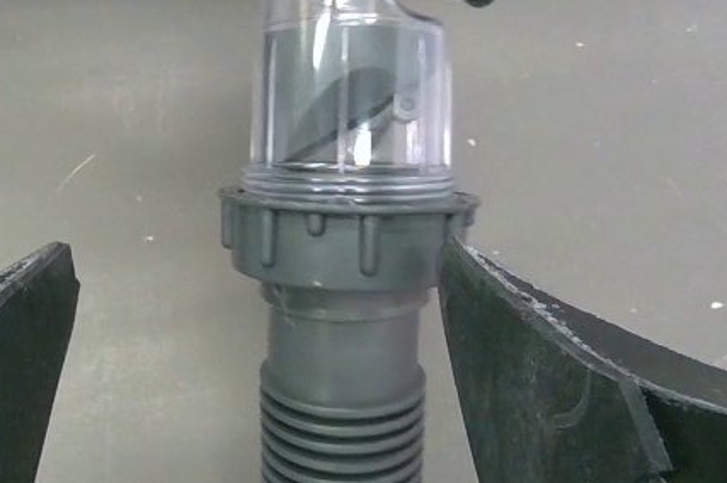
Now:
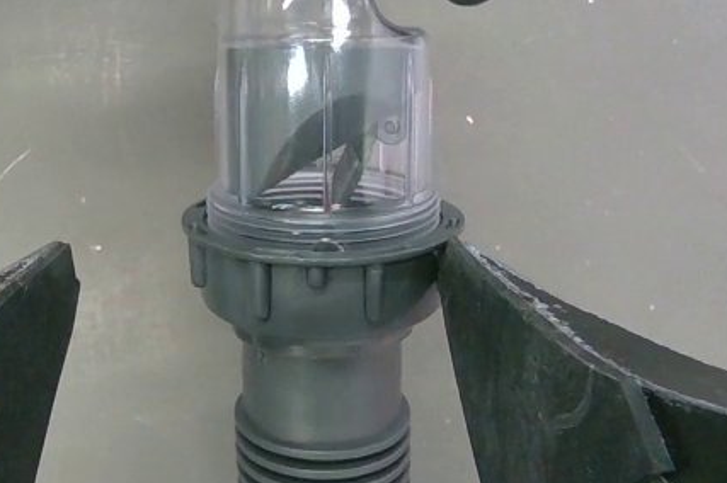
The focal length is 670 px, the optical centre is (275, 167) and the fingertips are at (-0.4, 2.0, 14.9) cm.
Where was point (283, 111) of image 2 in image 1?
[306, 82]
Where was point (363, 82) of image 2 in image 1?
[378, 56]
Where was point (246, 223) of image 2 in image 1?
[271, 183]
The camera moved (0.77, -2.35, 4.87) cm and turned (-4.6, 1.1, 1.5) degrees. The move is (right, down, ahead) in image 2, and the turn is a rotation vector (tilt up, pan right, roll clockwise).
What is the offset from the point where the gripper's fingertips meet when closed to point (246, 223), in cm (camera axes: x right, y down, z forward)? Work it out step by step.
Match in image 1: (271, 183)
Lens distortion: small
Corrected for the turn = (271, 183) rotated by (4.6, -1.1, -1.5) degrees = (258, 129)
Disparity in y = 129 - 223 = -94 px
Pixels from centre = 129 - 167 = -38 px
Depth = (focal length × move down - pixels from centre × move ahead) / disparity = (670 × (-2.35) - (-38) × 4.87) / (-94) = (-1574.5 - (-185.06)) / (-94) = -1389.44 / (-94) = 14.8 cm
Right of the camera = (x - centre x) × depth / focal length = (246 - 275) × 14.8 / 670 = -0.6 cm
Down from the camera = (y - centre y) × depth / focal length = (223 - 167) × 14.8 / 670 = 1.2 cm
From the fingertips = (right, down, depth) - fingertips = (-0.6, 1.2, 14.8) - (-0.4, 2.0, 14.9) = (-0.2, -0.8, -0.1) cm
Is that point where the fingertips would close? yes
